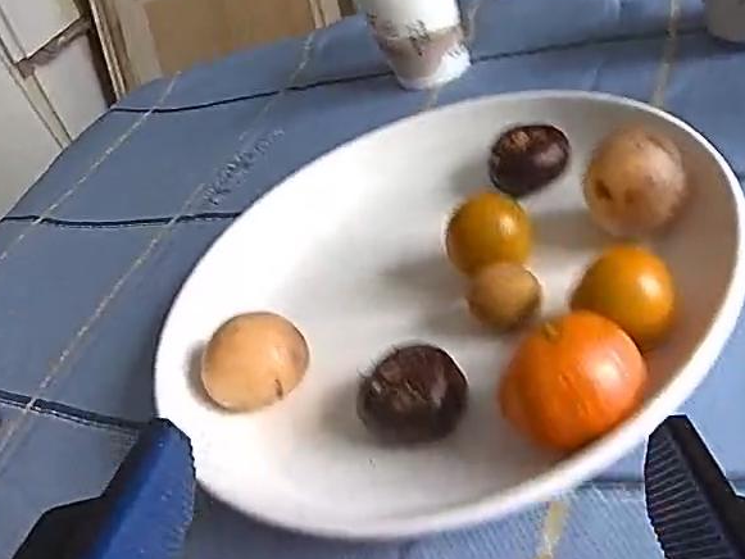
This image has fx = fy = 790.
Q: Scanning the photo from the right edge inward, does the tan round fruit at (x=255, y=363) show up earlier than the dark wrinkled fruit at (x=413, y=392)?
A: No.
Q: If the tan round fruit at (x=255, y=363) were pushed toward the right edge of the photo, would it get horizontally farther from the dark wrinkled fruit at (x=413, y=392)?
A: No.
